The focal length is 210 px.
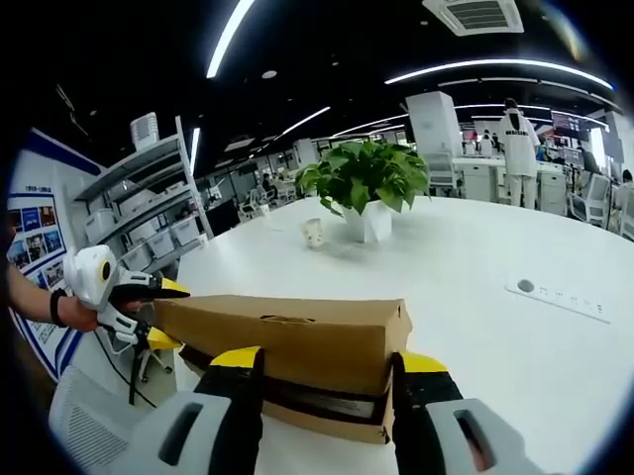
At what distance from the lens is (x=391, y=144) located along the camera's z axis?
0.498 meters

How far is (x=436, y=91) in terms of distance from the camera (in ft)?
11.160

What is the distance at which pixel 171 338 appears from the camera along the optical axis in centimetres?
19.5

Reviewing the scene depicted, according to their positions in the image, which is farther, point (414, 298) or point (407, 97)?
point (407, 97)

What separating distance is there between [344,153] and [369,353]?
0.472 m

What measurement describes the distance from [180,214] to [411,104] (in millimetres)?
6469

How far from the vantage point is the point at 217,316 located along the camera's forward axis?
0.444 ft

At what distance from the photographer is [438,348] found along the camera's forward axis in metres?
0.246

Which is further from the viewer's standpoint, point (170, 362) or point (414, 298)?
point (170, 362)

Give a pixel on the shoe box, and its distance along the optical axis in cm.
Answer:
(287, 341), 10.6 cm

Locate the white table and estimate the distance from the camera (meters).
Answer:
(475,327), 0.252 meters

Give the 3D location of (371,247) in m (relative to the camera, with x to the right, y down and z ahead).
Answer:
(0.126, -0.022, 0.588)

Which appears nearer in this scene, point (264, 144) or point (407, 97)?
point (407, 97)

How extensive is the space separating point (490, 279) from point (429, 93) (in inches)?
221.64

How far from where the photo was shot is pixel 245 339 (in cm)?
12.1

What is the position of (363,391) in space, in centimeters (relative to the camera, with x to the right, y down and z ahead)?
(1.8, 7.1, 9.2)

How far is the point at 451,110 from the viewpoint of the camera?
12.134ft

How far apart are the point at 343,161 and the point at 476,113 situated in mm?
6451

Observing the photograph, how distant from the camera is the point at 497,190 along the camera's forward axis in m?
2.294
